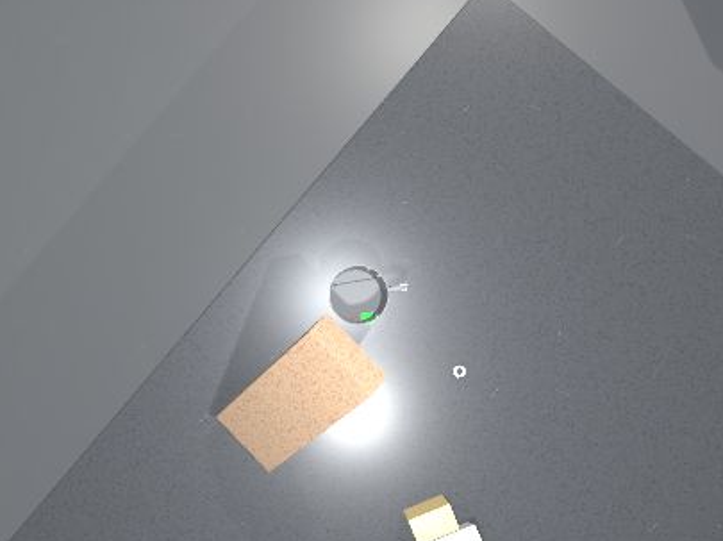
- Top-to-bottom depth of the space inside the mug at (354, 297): 7.3 centimeters
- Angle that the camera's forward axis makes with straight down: 5 deg
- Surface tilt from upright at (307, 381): 46 deg
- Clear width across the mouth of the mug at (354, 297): 8.0 centimeters
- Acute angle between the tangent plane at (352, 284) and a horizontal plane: 0 deg
